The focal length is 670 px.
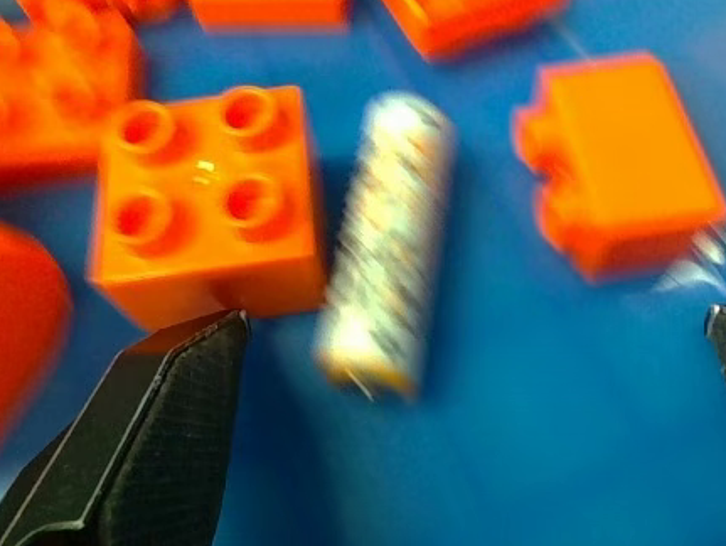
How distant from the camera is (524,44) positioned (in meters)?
0.134

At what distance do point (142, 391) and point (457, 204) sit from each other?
0.211 ft

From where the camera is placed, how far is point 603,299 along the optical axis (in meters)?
0.105

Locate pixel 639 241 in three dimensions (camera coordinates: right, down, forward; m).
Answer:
(0.040, -0.004, 0.095)

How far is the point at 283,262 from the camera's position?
0.093 m

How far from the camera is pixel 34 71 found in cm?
12.6

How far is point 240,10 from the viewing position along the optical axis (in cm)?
14.0

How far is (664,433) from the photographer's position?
95 mm

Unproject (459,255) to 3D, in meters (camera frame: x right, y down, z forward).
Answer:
(0.016, -0.003, 0.110)

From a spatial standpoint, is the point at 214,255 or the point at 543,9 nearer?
the point at 214,255

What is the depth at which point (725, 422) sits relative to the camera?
9.5 centimetres

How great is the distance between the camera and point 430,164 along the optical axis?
108 millimetres

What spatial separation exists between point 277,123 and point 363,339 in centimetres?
3.5

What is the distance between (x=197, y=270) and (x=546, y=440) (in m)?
0.055

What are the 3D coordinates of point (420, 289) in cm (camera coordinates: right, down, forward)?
(0.9, 0.2, 9.9)

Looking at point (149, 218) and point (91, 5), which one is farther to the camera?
point (91, 5)

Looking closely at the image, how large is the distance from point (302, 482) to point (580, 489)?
39 mm

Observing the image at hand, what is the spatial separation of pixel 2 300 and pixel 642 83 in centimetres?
10.0

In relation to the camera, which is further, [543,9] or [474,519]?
[543,9]

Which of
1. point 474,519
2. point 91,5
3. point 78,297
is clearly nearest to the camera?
point 474,519

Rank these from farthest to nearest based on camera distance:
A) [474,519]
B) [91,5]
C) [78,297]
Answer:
[91,5], [78,297], [474,519]

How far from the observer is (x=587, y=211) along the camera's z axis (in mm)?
94
